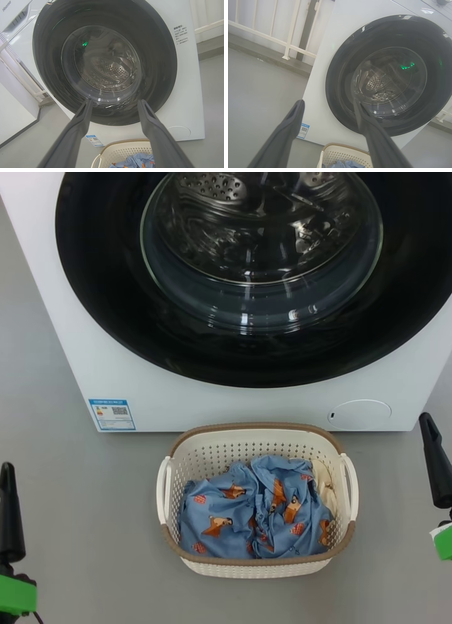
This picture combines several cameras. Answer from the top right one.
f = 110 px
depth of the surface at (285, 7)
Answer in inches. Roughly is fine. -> 43 inches
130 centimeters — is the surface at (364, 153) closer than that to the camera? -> yes
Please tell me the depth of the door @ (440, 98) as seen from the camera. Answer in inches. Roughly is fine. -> 18 inches
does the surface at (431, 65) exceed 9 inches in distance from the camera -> yes
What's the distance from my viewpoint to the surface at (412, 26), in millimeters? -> 357 millimeters
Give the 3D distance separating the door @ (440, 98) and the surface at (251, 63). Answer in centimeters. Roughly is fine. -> 141 centimeters
